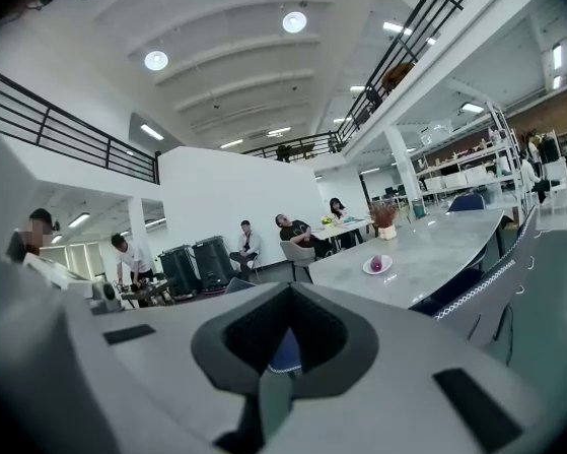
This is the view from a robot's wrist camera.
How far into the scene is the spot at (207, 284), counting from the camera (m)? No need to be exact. 3.01 m
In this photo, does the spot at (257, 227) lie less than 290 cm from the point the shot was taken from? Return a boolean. false
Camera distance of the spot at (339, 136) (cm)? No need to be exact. 540 cm
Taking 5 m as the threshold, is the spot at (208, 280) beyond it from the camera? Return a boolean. false
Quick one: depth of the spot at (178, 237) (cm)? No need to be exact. 360 cm
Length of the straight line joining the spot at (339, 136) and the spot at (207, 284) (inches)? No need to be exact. 263 in
